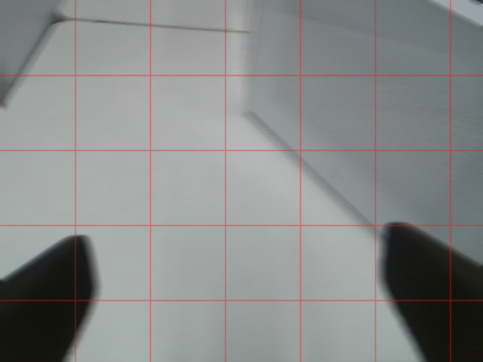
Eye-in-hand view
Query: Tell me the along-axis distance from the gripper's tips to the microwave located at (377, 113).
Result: 0.243 m
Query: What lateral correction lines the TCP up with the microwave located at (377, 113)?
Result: Right 0.133 m
